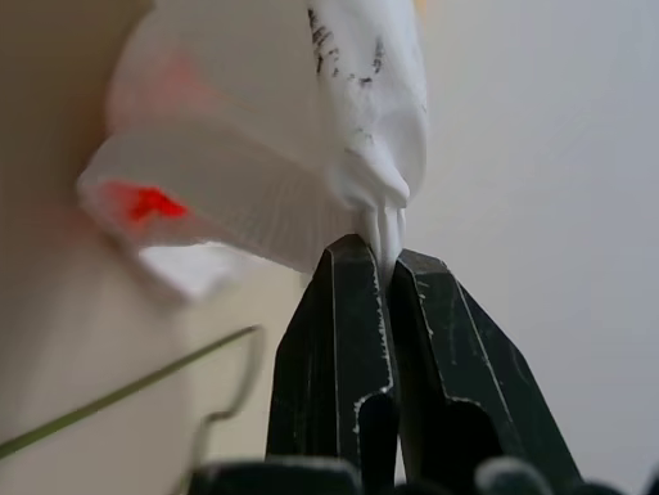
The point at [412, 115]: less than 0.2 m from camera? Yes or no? yes
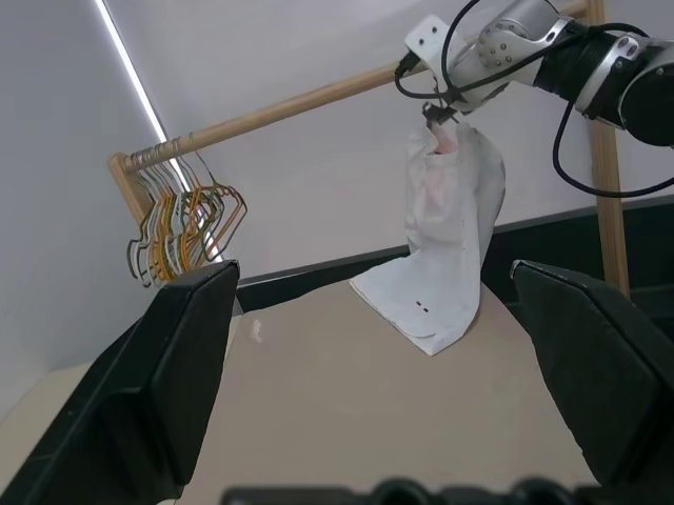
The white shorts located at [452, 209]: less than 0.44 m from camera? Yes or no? no
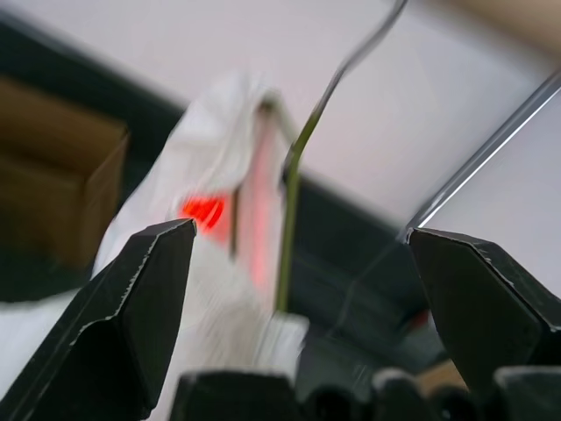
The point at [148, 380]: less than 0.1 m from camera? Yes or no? yes
